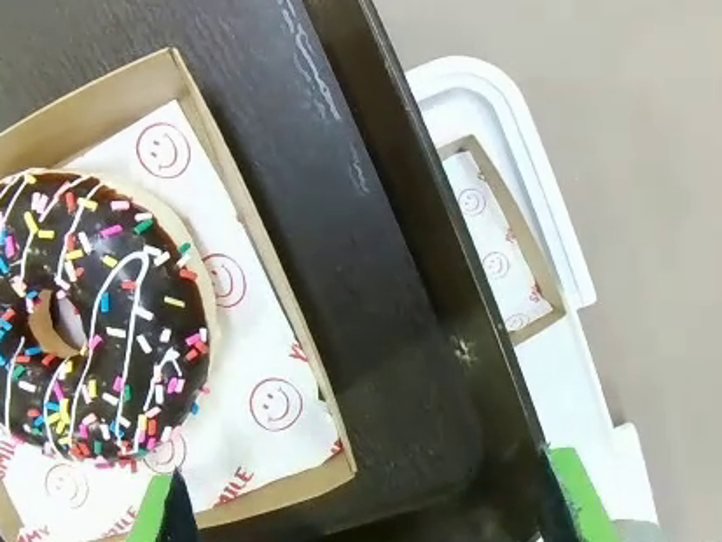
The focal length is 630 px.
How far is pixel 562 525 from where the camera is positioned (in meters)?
0.12

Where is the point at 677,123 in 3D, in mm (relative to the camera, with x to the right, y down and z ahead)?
(217, -102, 390)

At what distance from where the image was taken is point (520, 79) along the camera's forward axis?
388mm

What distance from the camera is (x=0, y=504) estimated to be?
0.18 metres

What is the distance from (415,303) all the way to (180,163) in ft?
0.24

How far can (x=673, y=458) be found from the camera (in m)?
0.45

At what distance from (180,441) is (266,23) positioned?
118 mm

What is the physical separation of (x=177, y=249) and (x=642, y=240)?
35.4 centimetres

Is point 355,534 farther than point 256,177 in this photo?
Yes

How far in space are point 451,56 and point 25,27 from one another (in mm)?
253

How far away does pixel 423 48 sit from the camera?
38.5 cm

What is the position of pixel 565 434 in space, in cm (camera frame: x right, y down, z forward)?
(14.9, 11.8, 43.5)

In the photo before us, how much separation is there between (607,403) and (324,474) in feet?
1.08

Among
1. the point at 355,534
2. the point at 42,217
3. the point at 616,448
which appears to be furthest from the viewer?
the point at 616,448

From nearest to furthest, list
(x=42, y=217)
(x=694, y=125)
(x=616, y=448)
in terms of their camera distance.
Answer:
(x=42, y=217)
(x=694, y=125)
(x=616, y=448)

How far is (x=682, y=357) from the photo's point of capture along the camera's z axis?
0.43m

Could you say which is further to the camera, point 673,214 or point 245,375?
point 673,214

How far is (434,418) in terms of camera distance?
181 millimetres

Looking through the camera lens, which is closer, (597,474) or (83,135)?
(83,135)

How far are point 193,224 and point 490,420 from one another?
0.10 m

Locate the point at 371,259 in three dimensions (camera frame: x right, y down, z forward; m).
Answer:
(0.003, -0.003, 0.170)

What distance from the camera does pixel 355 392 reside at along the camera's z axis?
174 millimetres

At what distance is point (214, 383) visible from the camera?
16.5 cm
